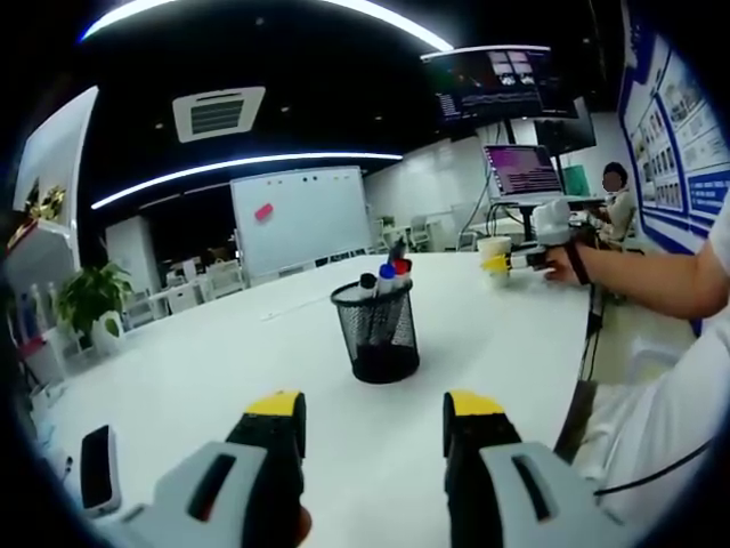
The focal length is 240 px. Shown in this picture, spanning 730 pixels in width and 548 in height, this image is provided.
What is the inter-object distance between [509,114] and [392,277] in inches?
35.93

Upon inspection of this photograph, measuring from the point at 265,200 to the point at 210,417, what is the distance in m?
1.308

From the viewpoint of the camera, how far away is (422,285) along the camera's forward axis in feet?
1.845

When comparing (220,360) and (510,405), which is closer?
(510,405)

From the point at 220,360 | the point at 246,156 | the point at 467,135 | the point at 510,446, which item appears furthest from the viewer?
the point at 467,135

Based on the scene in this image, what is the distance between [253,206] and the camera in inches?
48.07

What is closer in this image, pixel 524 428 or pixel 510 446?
pixel 510 446

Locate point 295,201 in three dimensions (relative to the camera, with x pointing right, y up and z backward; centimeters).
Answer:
(-48.2, 46.5, -136.9)

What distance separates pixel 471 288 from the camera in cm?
47.2

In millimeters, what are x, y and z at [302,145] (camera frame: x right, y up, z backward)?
(-1298, 2385, -3747)

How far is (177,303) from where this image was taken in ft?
7.209

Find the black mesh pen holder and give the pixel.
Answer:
[376, 332]

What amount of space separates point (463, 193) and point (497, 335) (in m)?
4.817

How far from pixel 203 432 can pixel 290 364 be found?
0.533 ft

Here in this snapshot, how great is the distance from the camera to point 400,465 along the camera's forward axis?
13.5 cm

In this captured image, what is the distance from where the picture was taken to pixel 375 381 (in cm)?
24.2

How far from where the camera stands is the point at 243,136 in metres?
2.649

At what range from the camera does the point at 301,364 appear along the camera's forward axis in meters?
0.308
